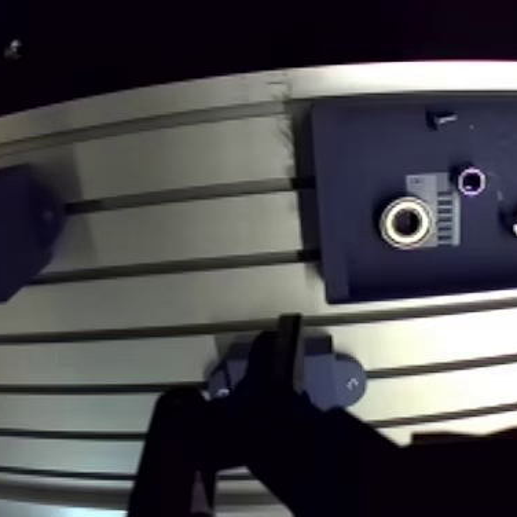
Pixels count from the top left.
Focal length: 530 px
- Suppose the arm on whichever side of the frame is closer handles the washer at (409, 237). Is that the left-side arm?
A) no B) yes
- A
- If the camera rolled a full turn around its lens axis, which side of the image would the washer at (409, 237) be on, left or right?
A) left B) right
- B
